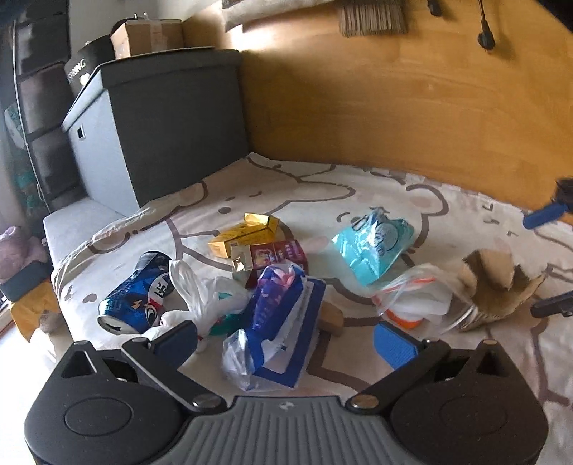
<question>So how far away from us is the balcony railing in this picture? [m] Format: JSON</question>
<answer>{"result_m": null}</answer>
<question>Give a pixel on a crushed blue can, and its distance along the optical axis in m. Format: JSON</question>
<answer>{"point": [138, 293], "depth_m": 0.239}</answer>
<question>Give the pixel coordinates of a dark grey storage box. Format: JSON</question>
<answer>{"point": [172, 122]}</answer>
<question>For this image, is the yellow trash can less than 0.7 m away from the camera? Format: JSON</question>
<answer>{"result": null}</answer>
<question>Give me the range from the camera to the teal pouch. [m] Format: JSON</question>
<answer>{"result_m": 0.291}</answer>
